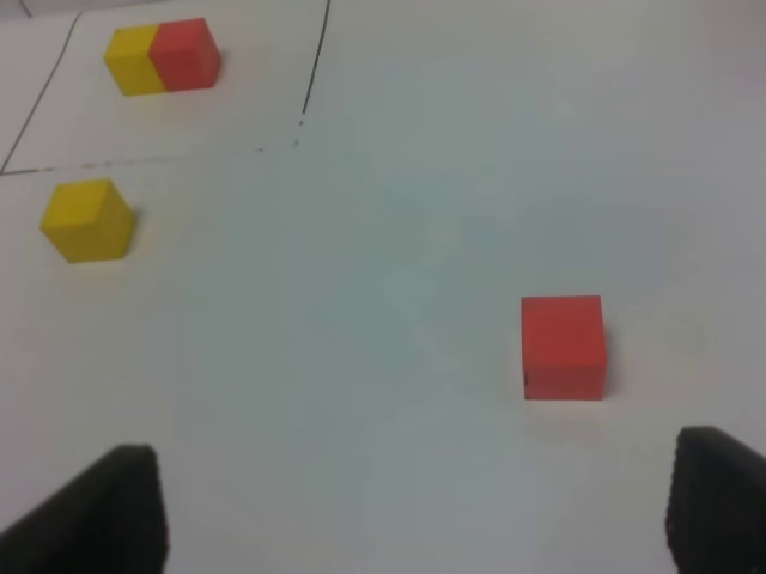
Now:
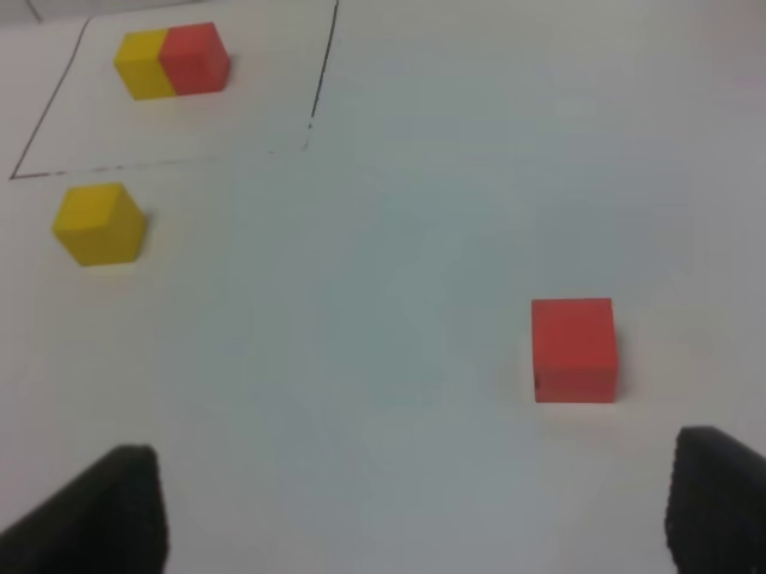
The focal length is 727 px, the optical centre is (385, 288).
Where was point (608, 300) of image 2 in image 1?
[597, 298]
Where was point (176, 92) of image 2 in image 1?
[166, 88]
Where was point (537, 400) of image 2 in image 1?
[526, 397]
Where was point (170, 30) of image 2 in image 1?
[161, 26]
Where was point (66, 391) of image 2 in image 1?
[53, 389]
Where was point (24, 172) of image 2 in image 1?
[13, 169]
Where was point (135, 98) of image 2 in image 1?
[125, 94]
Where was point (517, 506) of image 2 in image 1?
[506, 504]
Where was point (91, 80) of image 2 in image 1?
[81, 76]
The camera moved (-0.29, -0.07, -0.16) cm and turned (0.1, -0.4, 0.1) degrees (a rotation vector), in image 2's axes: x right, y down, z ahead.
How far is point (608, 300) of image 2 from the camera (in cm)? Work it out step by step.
Match in image 1: (597, 298)
Lens distortion: small
Without the rotation = (597, 298) rotated by (-0.1, 0.4, -0.1) degrees = (603, 299)
Parallax in x = 603 - 608 = -5 px, too small to triangulate
Depth by eye ~ 36.5 cm
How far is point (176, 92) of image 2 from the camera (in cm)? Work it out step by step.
Match in image 1: (166, 88)
Lens distortion: small
Without the rotation = (166, 88) rotated by (-0.1, 0.4, -0.1) degrees = (171, 90)
Parallax in x = 171 - 176 = -5 px, too small to triangulate
Depth by eye ~ 59.0 cm
